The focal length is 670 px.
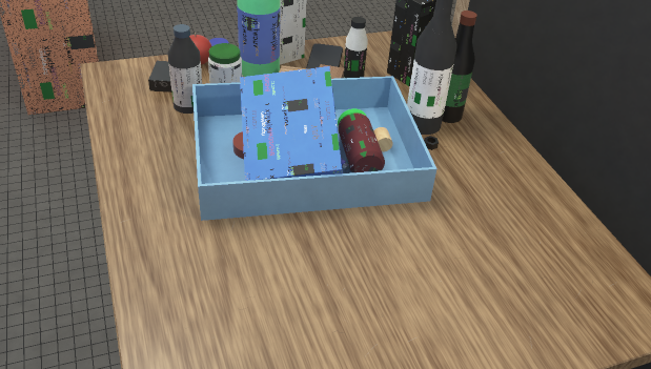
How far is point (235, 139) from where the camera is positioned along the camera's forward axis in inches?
49.79

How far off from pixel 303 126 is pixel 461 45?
0.366 m

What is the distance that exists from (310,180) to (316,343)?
0.281 metres

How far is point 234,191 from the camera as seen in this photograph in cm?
109.9

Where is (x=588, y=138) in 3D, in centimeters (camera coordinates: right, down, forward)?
(54.1, -9.5, 135.6)

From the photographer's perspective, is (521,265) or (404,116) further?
(404,116)

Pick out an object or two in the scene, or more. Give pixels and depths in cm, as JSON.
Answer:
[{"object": "box", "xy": [289, 125], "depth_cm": 115.7}, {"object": "bottle", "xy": [259, 6], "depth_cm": 135.2}]

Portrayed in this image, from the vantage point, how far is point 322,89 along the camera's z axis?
3.875 ft

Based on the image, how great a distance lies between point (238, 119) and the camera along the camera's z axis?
52.98 inches

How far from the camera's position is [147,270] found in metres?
1.040

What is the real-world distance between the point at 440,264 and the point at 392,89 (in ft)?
1.410

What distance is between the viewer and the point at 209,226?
44.02 inches

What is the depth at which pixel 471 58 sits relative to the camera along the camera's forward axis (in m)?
1.296

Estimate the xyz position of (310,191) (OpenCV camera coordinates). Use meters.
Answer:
(-0.024, 0.012, 1.129)

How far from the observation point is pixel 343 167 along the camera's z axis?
4.071ft

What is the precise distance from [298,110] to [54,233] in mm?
1210

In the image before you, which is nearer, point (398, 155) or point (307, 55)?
point (398, 155)
